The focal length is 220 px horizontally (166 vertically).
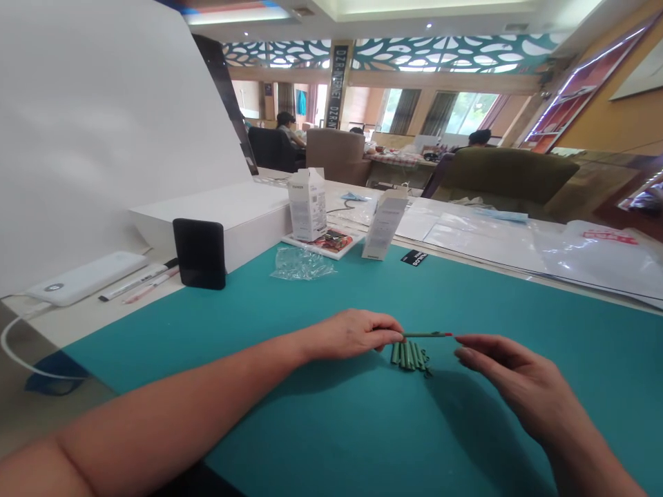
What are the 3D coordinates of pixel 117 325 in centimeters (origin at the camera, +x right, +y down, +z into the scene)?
(-31.2, 15.1, 31.9)

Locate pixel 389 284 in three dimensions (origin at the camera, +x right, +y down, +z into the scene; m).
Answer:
(0.129, 0.108, 0.479)

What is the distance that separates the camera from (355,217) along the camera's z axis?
751mm

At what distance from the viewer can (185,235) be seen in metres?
0.371

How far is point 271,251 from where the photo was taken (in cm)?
53.7

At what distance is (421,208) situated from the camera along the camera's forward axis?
980mm

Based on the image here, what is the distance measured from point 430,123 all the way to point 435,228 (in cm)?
731.8

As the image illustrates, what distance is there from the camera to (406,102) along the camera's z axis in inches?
220.53

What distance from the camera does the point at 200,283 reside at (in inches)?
16.07

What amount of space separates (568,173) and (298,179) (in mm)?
1901

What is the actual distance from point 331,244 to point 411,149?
4.003 metres

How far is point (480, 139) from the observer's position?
8.239 feet

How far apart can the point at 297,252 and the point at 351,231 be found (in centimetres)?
21.2

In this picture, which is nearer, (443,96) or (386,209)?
(386,209)

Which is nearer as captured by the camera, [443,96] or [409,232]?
[409,232]

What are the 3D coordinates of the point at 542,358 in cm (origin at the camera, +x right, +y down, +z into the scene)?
(21.4, 15.0, 21.7)

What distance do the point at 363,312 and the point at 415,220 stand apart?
2.268 ft

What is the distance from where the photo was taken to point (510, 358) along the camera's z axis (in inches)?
9.10

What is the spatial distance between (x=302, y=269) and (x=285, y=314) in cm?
13.1

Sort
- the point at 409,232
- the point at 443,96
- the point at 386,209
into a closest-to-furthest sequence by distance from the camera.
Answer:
the point at 386,209, the point at 409,232, the point at 443,96

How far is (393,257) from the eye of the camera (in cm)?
57.3

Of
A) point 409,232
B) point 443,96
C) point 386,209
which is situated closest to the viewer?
point 386,209
